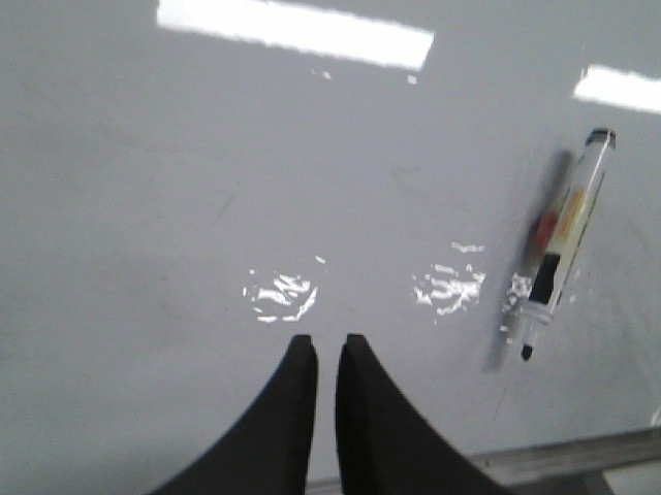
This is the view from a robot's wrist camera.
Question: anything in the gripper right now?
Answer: No, nothing held

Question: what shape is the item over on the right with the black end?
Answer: It's long and thin like a cylinder, narrowing to a small tip at the lower end.

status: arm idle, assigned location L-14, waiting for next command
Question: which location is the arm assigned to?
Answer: The arm is assigned to location L-14.

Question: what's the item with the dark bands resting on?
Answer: A pale, shiny flat surface

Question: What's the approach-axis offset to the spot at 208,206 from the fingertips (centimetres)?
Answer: 11.7

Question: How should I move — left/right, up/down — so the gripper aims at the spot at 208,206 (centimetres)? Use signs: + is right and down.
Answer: -5.2, -0.1

